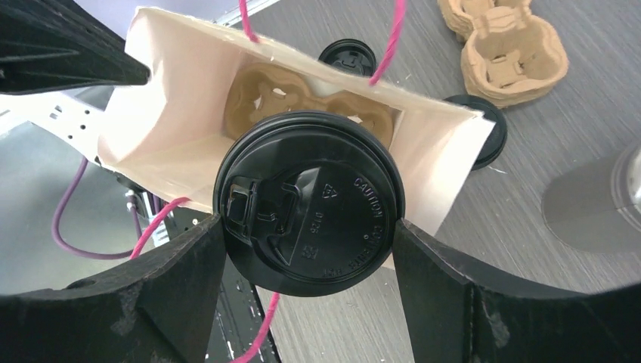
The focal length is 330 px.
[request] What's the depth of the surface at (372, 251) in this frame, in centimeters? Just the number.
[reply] 14.6
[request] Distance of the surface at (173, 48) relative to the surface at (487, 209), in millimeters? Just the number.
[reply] 407
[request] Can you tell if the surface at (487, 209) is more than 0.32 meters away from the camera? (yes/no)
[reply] yes
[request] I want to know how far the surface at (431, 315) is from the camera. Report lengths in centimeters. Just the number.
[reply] 10.0
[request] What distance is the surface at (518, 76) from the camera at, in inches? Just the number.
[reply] 16.9
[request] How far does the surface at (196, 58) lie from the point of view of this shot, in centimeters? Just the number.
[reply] 24.9
